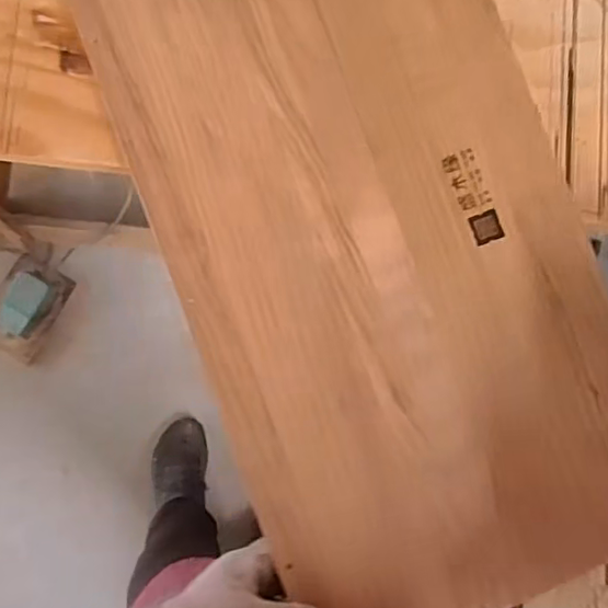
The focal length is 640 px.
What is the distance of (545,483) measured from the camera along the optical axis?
0.463 meters

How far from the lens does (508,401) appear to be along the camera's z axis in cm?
46.6

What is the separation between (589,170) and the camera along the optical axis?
1.687 feet

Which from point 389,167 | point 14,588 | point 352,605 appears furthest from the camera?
point 14,588

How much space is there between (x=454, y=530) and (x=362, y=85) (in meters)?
0.322

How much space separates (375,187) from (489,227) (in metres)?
0.089

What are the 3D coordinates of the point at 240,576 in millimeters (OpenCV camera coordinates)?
(-42, 180, 418)

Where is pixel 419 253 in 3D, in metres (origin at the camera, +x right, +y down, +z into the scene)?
(0.082, -0.036, 0.468)

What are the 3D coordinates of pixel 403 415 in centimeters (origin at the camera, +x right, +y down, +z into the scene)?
(6.9, 7.8, 45.1)

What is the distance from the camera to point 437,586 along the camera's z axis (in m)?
0.439

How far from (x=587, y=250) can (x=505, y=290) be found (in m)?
0.073

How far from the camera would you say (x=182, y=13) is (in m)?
0.455

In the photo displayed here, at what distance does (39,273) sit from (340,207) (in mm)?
886

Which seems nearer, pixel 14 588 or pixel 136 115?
pixel 136 115

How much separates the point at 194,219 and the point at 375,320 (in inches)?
5.66

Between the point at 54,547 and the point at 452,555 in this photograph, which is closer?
the point at 452,555

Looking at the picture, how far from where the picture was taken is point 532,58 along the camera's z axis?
518mm

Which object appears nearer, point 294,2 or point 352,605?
point 352,605

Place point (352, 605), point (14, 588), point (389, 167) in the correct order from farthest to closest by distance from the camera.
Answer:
point (14, 588)
point (389, 167)
point (352, 605)

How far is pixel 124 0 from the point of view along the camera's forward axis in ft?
1.472

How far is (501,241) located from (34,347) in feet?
3.126

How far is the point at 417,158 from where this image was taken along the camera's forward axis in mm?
476

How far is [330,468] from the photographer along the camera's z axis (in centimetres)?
43.7
